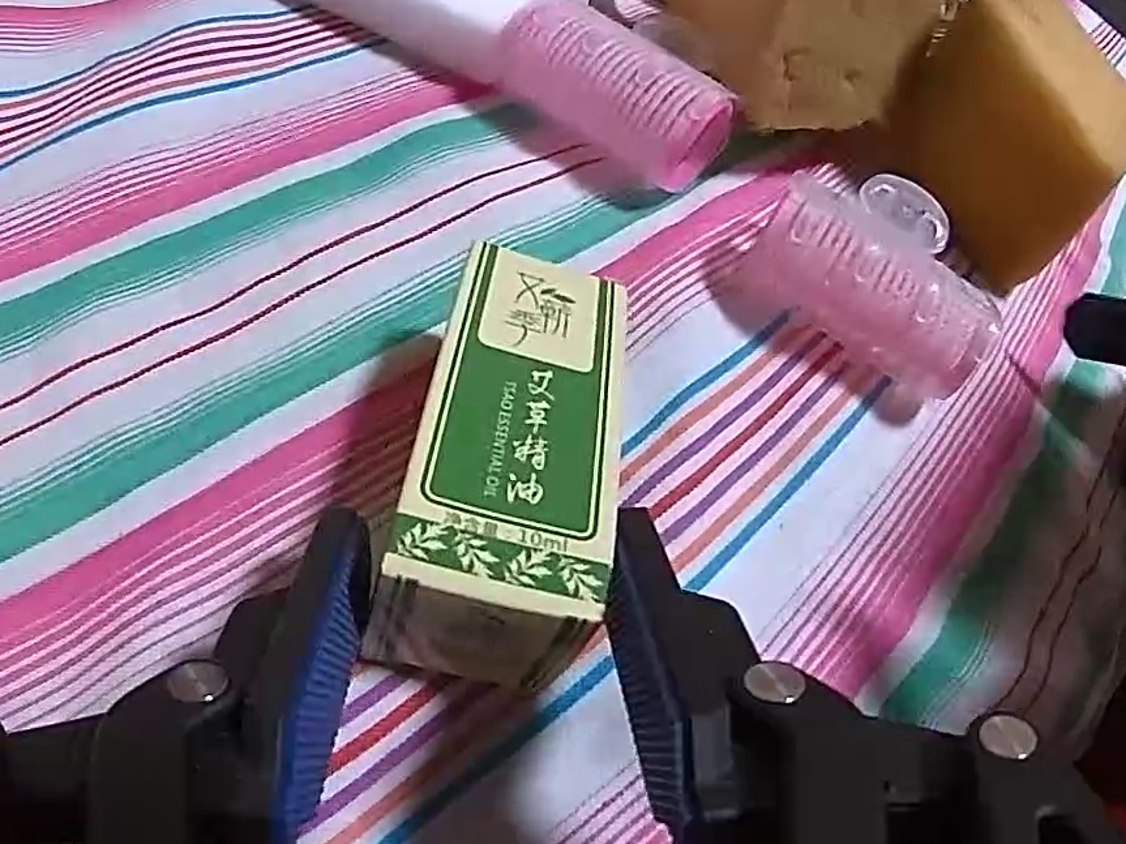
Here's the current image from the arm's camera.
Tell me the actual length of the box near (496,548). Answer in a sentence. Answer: A ruler laid along the box near (496,548) would read about 0.067m.
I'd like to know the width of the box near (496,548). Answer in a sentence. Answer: The box near (496,548) measures 0.028m across.
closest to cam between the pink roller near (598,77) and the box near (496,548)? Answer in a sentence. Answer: Of the pink roller near (598,77) and the box near (496,548), the one in front from the camera's view is the box.
